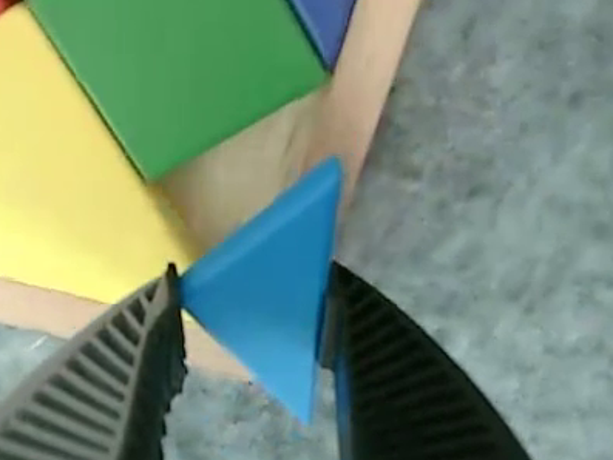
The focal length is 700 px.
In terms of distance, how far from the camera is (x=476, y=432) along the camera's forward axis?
89mm

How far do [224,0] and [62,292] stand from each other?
63 millimetres

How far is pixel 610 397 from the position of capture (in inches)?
5.85

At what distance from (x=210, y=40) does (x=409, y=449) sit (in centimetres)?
6.4

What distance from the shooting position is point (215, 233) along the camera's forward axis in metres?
0.125

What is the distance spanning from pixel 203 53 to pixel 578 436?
0.111 m

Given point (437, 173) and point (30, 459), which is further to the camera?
point (437, 173)

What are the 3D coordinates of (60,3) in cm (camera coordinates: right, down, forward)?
(-3.7, -3.4, 10.2)

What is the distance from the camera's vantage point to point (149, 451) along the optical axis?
0.091 meters

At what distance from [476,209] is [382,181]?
0.69 inches

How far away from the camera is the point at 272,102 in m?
0.111

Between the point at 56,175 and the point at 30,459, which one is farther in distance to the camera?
the point at 56,175

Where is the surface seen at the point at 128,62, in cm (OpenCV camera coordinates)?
(-2.8, -2.6, 10.7)

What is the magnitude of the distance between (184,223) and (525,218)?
0.060m

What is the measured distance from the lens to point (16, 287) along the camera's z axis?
12.8 centimetres

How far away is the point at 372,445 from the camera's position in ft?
0.287

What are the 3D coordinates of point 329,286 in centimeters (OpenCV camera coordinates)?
(0.4, 0.9, 11.4)

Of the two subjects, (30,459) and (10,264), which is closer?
(30,459)

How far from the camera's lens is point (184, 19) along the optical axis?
0.104 meters

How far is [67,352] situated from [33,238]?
33mm

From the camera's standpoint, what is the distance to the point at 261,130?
11.6cm
